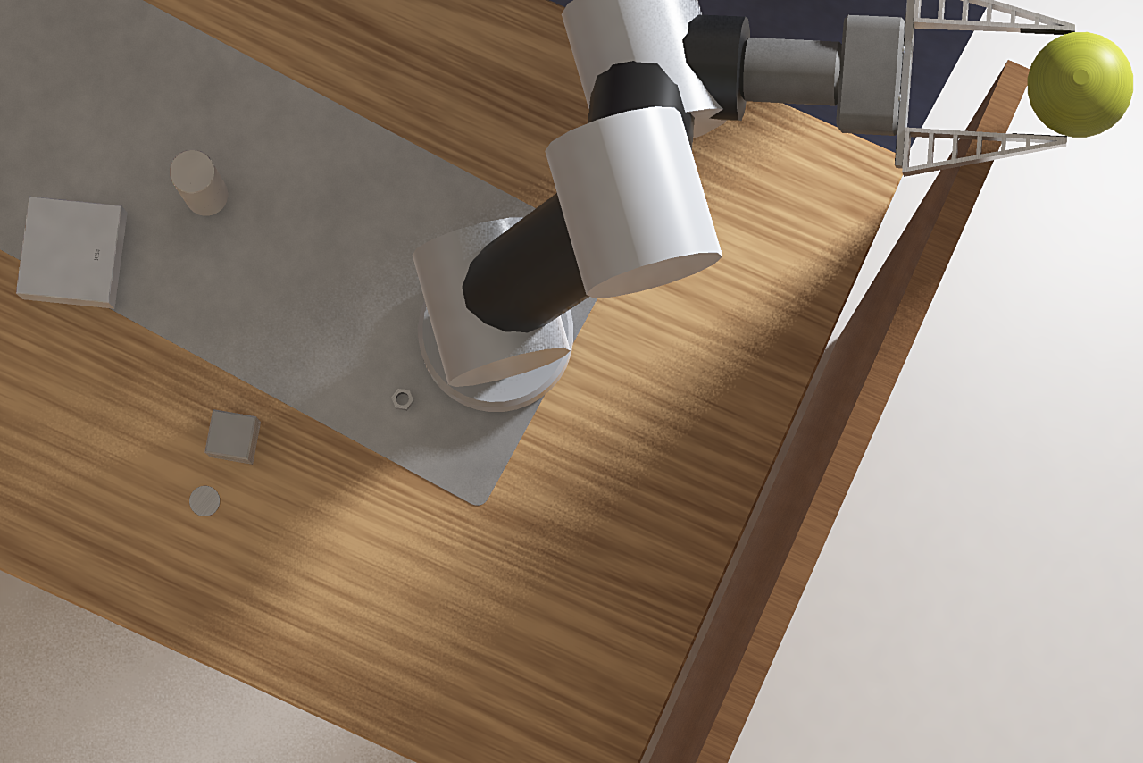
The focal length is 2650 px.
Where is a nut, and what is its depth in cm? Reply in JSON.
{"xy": [397, 394], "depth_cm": 217.4}
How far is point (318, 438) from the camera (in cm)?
217.7
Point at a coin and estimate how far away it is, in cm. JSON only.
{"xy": [204, 500], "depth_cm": 216.7}
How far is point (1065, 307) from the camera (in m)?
3.091
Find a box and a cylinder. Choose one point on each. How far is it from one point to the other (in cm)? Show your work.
Box: pixel (71, 252), depth ≈ 216.8 cm
Cylinder: pixel (198, 182), depth ≈ 211.8 cm
Offset in the image plane ≈ 12.3 cm
Depth offset = 216.8 - 211.8 = 5.0 cm
Distance = sqrt(offset in the image plane^2 + depth offset^2) = sqrt(12.3^2 + 5.0^2) = 13.3 cm
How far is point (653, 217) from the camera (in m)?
1.768
